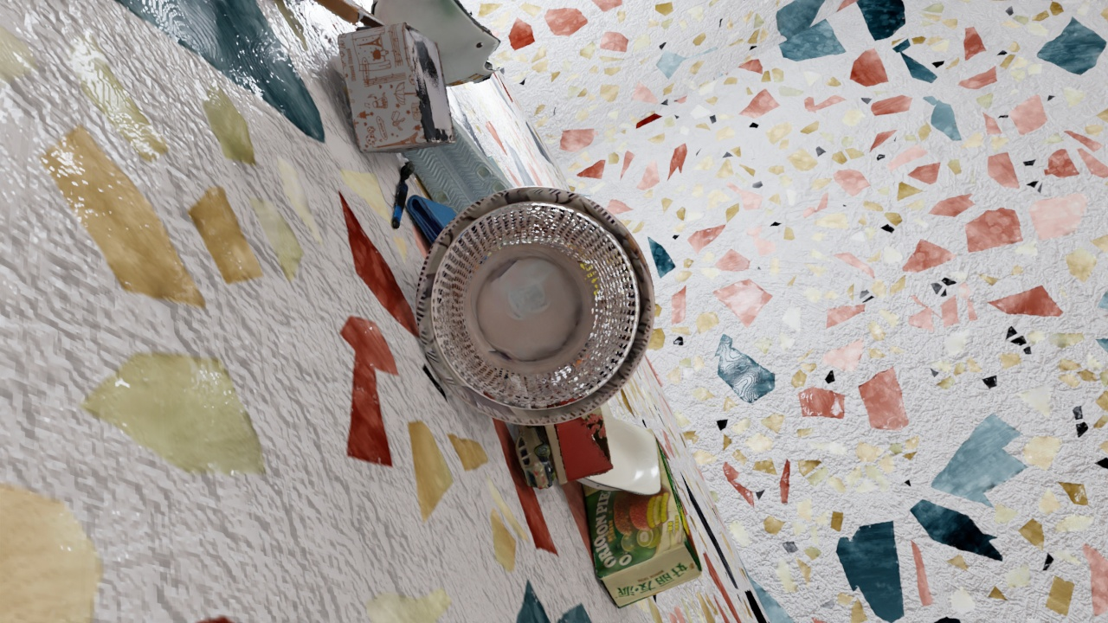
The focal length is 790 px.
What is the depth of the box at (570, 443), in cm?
92.0
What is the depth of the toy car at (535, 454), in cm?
84.9
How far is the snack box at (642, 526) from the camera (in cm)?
102.0
